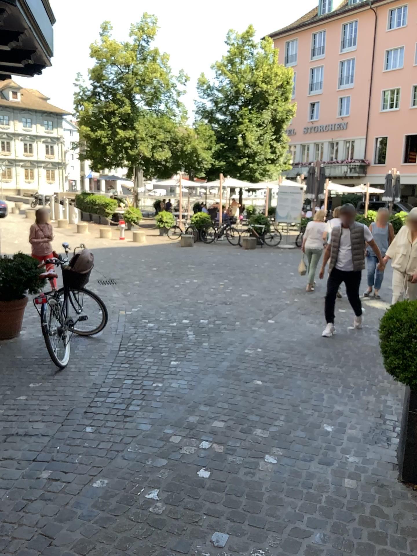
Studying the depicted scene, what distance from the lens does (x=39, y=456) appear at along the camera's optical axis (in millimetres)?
3014

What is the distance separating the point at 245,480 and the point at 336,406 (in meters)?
1.39

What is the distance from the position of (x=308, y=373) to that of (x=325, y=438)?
1.33 meters

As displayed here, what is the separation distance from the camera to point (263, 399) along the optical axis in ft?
13.1

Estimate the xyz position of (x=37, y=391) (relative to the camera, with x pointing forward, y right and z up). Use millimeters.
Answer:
(4051, -1496, -994)

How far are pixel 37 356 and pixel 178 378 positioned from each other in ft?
5.26

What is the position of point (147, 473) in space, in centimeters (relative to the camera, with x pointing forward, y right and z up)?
(286, -38, -121)

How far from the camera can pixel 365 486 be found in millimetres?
2758

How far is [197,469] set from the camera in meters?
2.91

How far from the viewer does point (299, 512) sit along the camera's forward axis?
252cm

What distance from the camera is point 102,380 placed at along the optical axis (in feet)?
14.2

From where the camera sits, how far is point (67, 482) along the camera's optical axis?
108 inches

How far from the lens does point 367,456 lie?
10.2 feet

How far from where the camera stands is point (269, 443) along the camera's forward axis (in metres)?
3.25

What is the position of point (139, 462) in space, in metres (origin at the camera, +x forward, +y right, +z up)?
(2.97, -0.45, -1.19)
